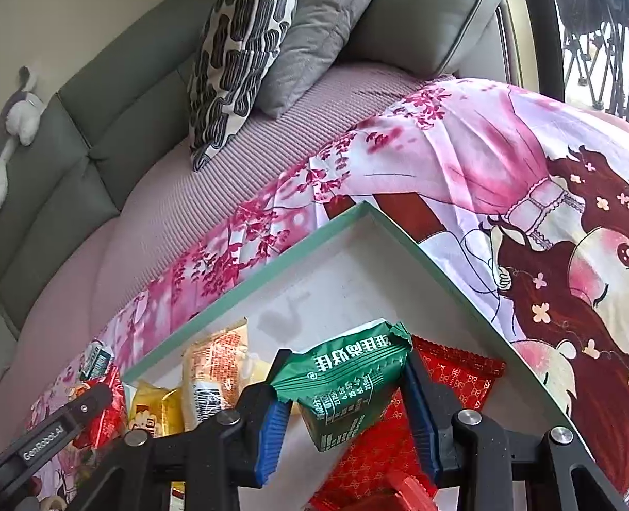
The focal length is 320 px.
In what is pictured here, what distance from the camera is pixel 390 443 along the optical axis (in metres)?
0.141

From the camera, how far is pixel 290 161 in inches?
16.06

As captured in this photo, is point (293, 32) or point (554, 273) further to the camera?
point (293, 32)

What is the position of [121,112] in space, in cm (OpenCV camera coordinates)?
(-62.1, -46.1, 80.1)

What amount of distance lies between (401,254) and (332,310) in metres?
0.064

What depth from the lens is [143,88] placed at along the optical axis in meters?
0.786

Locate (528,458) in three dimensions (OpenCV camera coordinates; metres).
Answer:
(0.054, 0.052, 0.055)

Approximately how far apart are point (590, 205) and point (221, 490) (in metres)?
0.266

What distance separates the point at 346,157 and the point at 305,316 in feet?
0.646

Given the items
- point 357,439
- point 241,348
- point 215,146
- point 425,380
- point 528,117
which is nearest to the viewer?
point 425,380

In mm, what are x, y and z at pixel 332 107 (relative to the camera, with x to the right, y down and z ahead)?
(23, -227, 448)

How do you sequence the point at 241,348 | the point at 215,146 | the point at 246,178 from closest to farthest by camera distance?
the point at 241,348 < the point at 246,178 < the point at 215,146

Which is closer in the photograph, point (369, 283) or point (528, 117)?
point (369, 283)

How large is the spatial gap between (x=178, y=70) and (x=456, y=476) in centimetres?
105.5

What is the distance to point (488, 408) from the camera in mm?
133

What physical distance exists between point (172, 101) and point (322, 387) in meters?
0.947

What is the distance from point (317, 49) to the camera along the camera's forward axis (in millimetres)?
461

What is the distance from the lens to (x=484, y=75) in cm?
44.4

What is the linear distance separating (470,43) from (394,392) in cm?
53.7

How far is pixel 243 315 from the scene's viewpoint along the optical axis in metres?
0.259

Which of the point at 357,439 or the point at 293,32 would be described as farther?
the point at 293,32

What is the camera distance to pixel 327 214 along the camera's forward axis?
30.2 cm

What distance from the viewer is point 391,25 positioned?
42.5 centimetres
